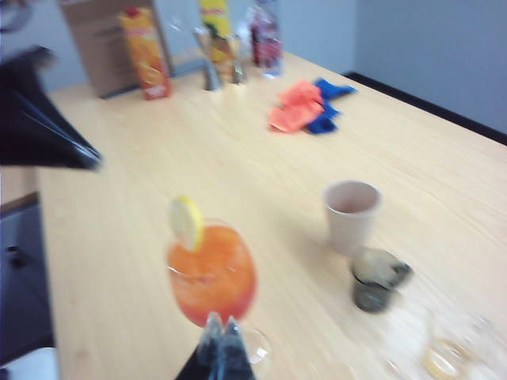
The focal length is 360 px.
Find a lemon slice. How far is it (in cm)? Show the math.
Location: (187, 222)
Edge pixels: (183, 196), (191, 250)
Size in the image = √((191 − 183)² + (250 − 196)²) = 55 px
Real size ≈ 4.7 cm
Distance = focal length × real size ÷ size in the image = 360 × 4.7 ÷ 55 = 30.8 cm
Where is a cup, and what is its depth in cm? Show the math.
Location: (352, 201)
Edge pixels: (334, 247), (358, 180)
Size in the image = √((358 − 334)² + (247 − 180)²) = 71 px
Real size ≈ 10.3 cm
Distance = focal length × real size ÷ size in the image = 360 × 10.3 ÷ 71 = 52.2 cm
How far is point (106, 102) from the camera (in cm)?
108.5
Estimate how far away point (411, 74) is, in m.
2.246
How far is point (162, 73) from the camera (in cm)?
100.4
